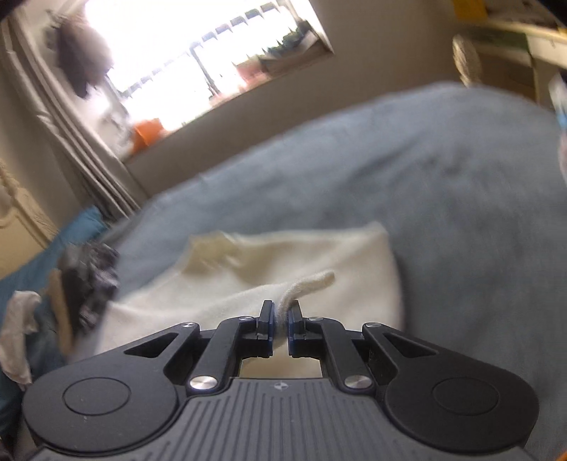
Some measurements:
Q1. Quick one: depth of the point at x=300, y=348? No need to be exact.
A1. Around 9 cm.

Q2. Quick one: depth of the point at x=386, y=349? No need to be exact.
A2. Around 7 cm.

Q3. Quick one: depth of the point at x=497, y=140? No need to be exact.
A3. Around 31 cm.

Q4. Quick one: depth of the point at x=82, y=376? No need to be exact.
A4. Around 5 cm.

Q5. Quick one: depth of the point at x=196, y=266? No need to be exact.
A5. Around 40 cm.

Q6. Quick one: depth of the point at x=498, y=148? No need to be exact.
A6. Around 30 cm.

